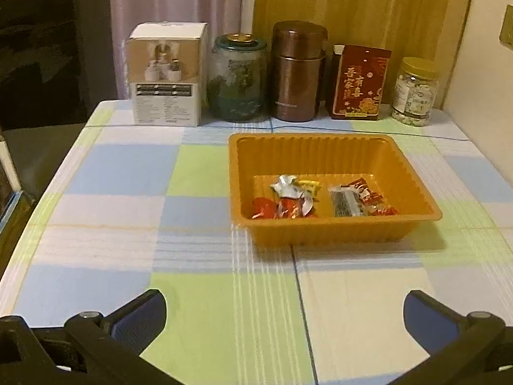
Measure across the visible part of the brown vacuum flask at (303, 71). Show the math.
Actual size ≈ 10.5 cm
Edge pixels: (270, 69), (323, 73)
Size in the image = √((323 - 270)² + (73 - 69)²) = 53 px
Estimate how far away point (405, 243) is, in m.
0.495
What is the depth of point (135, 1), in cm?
128.9
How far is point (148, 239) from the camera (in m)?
0.455
